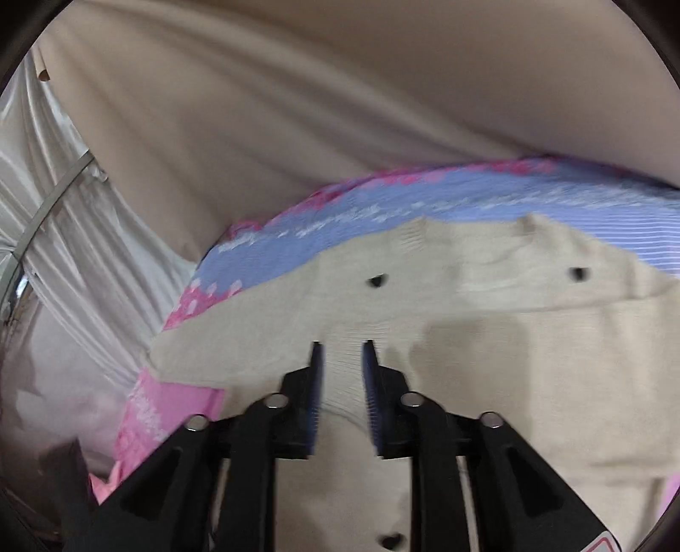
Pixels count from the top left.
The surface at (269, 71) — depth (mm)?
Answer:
237 mm
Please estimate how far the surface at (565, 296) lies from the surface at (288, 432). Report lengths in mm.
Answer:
225 mm
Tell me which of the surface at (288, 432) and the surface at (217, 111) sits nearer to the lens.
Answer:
The surface at (288, 432)
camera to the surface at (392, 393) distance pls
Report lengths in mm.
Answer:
82 mm
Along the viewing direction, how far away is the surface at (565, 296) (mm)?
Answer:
160 mm
